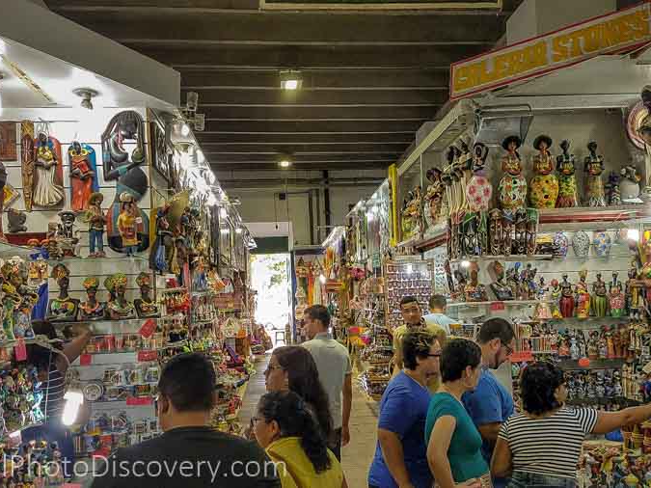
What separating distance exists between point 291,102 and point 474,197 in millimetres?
5876

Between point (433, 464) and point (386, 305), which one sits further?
point (386, 305)

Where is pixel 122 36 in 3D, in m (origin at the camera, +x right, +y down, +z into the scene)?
(-2.28, -2.34, 7.89)

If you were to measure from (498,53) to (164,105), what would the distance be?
2.52 meters

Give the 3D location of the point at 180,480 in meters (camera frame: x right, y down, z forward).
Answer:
(-0.40, 0.65, 1.92)

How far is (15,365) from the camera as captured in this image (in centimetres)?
386

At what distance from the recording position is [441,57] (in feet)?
29.1

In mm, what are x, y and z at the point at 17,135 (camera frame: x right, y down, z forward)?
(-2199, -777, 5042)

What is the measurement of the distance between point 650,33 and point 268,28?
4.51m

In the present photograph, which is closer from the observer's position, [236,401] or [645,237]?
[645,237]

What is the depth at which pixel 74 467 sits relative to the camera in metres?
4.31

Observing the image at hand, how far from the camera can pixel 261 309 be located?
70.2ft

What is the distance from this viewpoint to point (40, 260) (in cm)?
470

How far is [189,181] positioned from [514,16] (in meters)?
3.90

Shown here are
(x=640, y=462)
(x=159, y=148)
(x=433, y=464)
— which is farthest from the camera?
(x=159, y=148)

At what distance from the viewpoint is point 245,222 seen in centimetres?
1838

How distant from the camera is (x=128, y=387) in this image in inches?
196

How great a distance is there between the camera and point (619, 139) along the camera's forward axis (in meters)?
5.83

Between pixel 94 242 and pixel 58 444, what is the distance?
4.52 feet

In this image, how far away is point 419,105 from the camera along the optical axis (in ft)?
35.4

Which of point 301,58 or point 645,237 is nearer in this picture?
point 645,237

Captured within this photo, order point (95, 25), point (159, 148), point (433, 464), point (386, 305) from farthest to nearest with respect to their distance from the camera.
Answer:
point (386, 305), point (95, 25), point (159, 148), point (433, 464)

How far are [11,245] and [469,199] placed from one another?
3.29 metres
